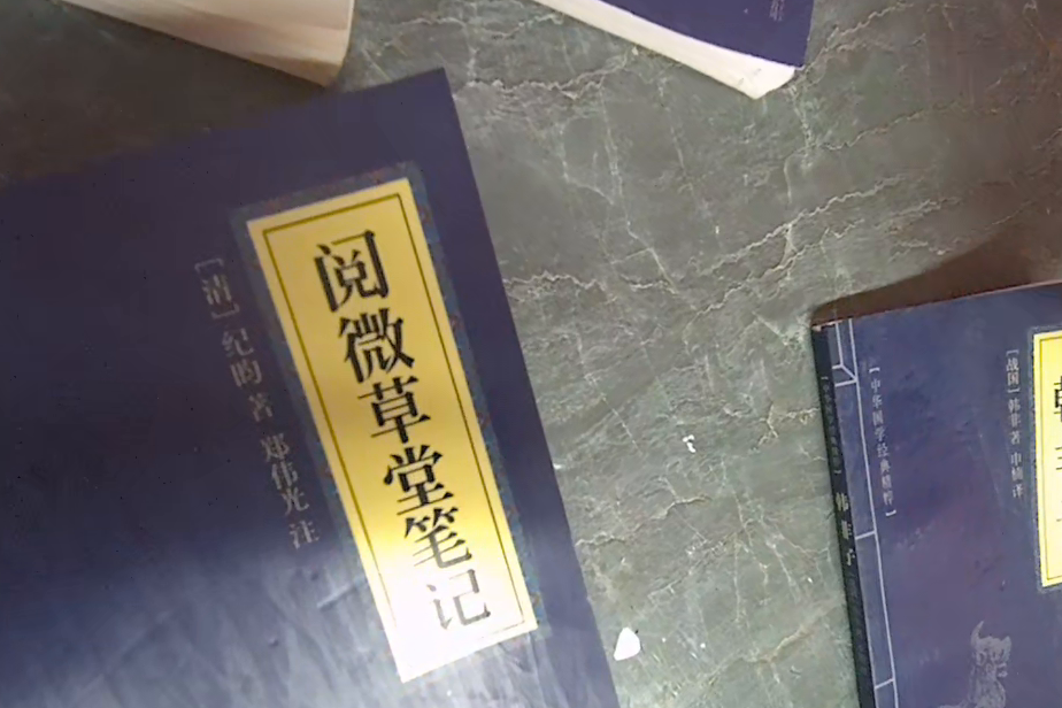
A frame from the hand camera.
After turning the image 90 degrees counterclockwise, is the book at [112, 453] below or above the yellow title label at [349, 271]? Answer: below
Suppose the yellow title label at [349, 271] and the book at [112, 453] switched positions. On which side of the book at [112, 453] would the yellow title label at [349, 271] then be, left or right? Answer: left
